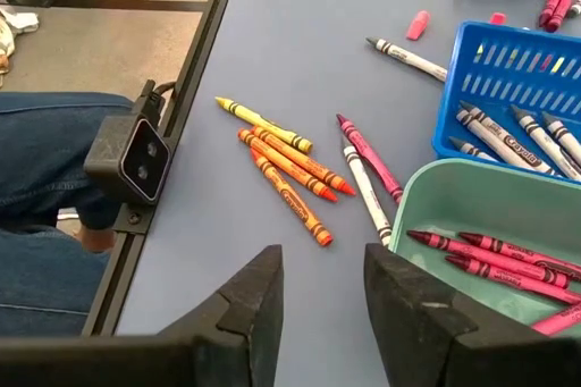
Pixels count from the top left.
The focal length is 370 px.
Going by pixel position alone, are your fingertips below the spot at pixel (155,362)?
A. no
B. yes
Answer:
A.
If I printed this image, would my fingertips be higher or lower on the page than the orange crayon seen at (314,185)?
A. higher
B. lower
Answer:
B.
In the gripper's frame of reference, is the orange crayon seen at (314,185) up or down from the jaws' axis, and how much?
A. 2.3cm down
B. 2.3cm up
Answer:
A.
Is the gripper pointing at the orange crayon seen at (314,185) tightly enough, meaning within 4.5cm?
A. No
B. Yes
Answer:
B.
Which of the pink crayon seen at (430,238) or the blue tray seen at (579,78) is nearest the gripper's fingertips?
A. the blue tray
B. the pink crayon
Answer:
B.
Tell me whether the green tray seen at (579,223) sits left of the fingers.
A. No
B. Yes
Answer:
A.
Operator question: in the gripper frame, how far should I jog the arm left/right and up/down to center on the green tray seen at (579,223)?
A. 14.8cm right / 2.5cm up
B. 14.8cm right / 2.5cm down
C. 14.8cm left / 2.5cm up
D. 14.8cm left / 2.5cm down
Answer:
B.
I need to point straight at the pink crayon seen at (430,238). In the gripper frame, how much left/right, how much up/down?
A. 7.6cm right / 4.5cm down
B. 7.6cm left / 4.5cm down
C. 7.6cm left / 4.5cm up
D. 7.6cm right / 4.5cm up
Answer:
A.
